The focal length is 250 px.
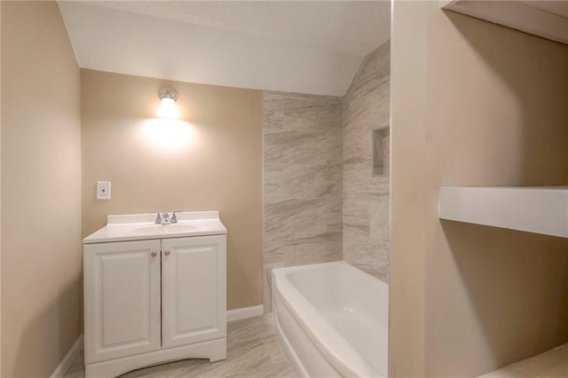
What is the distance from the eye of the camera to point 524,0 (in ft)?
1.65

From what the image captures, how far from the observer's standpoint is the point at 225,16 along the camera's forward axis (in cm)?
169

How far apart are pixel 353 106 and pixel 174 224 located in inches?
75.6

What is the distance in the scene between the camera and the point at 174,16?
170 cm

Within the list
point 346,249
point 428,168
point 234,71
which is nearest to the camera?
point 428,168

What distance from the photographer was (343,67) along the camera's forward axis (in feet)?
7.51

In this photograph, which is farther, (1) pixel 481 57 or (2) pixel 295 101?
(2) pixel 295 101

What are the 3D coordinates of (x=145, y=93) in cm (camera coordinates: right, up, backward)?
(-113, 78, -205)

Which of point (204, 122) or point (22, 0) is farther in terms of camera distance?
point (204, 122)

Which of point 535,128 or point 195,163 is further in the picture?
point 195,163

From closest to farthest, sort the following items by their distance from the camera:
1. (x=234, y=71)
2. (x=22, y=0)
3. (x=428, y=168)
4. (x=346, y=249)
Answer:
(x=428, y=168) < (x=22, y=0) < (x=234, y=71) < (x=346, y=249)

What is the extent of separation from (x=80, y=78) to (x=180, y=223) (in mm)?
1321

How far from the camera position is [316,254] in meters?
2.50

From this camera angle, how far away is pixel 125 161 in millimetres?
2008

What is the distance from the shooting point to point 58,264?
1.56m

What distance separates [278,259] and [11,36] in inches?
86.4

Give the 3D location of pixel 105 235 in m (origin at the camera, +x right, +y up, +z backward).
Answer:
(-1.15, -0.30, -1.61)

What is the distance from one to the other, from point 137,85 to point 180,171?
76 centimetres

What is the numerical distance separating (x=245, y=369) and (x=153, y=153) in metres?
1.76

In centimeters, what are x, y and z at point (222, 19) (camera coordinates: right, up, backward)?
(-42, 117, -172)

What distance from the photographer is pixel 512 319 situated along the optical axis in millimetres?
564

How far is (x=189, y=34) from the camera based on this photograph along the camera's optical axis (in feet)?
5.99

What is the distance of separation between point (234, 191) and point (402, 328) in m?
1.95
